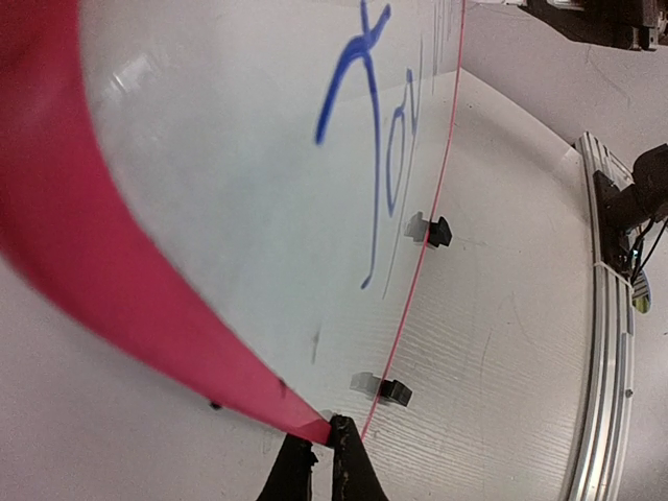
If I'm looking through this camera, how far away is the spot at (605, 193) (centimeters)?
~45.8 centimeters
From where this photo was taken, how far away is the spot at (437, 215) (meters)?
~0.353 meters
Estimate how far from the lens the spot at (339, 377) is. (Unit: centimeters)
~25.4 centimeters
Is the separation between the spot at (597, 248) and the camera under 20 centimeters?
no
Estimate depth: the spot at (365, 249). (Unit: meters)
~0.286 meters
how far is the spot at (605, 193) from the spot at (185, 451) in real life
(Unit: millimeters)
~657 millimeters
